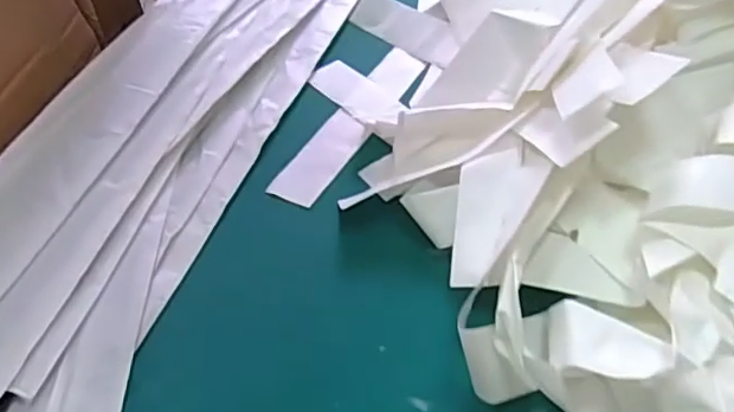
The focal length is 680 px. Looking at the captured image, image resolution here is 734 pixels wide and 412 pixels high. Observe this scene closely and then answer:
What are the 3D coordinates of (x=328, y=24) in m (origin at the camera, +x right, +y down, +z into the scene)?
(-0.043, -0.201, 0.754)

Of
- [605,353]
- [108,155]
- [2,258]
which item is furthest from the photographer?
[108,155]

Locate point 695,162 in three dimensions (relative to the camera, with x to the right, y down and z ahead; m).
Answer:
(0.212, -0.028, 0.439)

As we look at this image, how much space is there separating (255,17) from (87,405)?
0.435 meters

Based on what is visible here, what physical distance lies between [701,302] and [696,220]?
5.5cm

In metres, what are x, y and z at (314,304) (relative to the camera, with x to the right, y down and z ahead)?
(-0.038, 0.072, 0.497)

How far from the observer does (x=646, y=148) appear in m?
0.484

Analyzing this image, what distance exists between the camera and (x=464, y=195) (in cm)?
51.1

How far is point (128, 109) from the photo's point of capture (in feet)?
1.900

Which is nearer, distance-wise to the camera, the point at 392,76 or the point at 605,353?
the point at 605,353

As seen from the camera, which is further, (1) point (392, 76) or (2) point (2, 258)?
(1) point (392, 76)

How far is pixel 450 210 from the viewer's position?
51.1 centimetres

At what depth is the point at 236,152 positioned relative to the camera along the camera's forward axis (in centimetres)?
60.9

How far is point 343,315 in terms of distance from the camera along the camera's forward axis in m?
0.489

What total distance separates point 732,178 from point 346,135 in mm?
323

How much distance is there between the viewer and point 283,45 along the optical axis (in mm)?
718

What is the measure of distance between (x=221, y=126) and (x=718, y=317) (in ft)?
1.421

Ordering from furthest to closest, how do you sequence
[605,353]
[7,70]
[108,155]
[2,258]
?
1. [7,70]
2. [108,155]
3. [2,258]
4. [605,353]

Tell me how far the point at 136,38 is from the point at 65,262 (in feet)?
0.836

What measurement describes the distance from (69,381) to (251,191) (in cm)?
20.9

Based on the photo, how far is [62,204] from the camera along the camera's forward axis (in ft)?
1.677

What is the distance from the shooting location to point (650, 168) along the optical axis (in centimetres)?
47.6

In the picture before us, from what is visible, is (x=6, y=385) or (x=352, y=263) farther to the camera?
(x=352, y=263)
